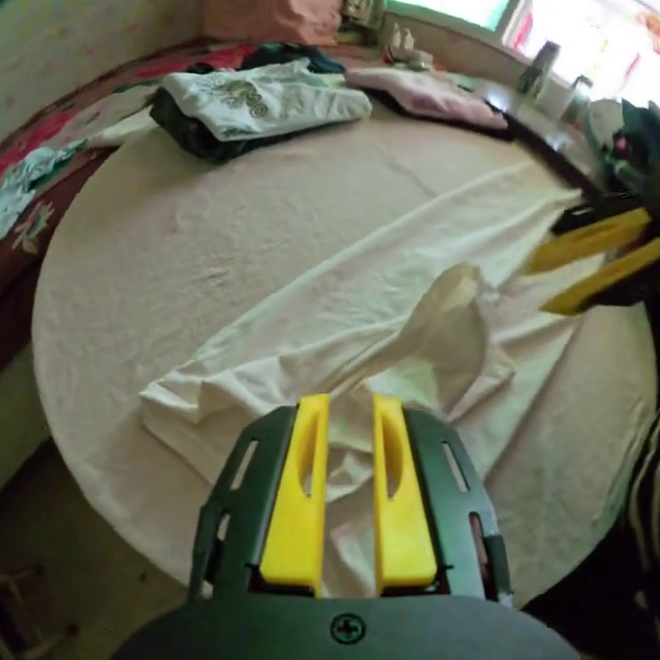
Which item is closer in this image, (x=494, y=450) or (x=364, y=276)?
(x=494, y=450)

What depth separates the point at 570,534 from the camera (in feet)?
0.601

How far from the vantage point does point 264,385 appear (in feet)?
0.724

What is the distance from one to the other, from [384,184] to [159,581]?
3.916 ft

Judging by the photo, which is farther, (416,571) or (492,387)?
(492,387)

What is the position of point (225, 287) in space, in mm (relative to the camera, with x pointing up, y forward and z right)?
(42, 266, -96)

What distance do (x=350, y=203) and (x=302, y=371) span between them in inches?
8.63

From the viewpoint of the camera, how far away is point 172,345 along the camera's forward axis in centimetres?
23.6

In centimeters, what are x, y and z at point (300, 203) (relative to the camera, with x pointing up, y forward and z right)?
(14.8, 33.3, -3.5)

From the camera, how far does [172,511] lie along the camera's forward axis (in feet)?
0.567

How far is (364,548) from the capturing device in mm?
168

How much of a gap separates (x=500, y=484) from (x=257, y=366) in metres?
0.233

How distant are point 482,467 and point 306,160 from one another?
0.422 meters

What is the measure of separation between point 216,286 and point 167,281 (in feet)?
0.176

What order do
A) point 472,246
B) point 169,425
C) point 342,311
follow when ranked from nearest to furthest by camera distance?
1. point 169,425
2. point 342,311
3. point 472,246

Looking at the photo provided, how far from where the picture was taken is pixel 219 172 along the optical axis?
0.356m

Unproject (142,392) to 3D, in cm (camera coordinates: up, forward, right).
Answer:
(-4.1, 20.1, -14.7)

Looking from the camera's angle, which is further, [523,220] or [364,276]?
[523,220]

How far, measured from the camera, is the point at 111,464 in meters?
0.183

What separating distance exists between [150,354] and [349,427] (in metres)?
0.181

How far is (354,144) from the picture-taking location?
1.369 feet

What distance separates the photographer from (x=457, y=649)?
0.027 m

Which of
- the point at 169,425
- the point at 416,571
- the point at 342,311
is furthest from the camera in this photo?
the point at 342,311
